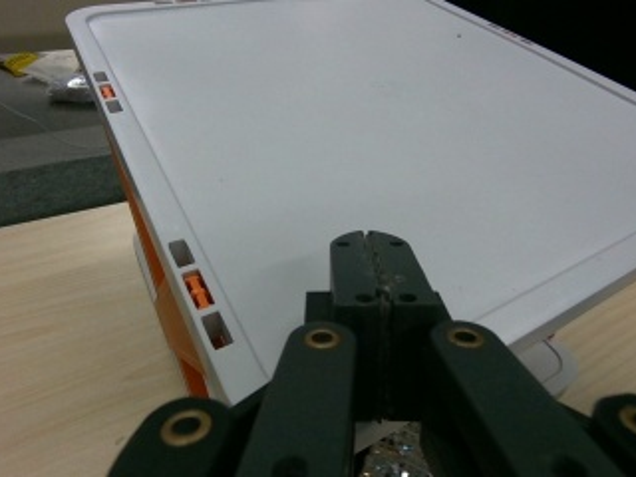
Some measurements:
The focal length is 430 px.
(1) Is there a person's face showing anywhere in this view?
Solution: No, no face is visible.
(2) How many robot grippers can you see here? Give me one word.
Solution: One
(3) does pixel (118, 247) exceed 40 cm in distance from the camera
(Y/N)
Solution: N
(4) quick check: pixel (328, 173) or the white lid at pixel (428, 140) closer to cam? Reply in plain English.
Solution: It looks like pixel (328, 173) is nearer.
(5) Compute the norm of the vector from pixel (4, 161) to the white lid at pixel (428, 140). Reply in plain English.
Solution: roughly 160.3 cm
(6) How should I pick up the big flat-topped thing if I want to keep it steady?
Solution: Hold opposite sides with both hands.
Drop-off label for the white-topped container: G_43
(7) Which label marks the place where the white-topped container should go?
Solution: G_43
